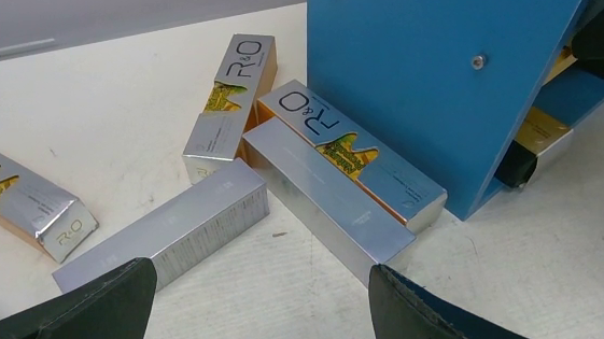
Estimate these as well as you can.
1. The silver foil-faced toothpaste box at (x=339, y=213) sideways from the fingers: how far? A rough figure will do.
right 5 cm
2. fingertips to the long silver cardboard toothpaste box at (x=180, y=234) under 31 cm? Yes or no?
yes
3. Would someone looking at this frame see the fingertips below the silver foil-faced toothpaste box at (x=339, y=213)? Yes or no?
yes
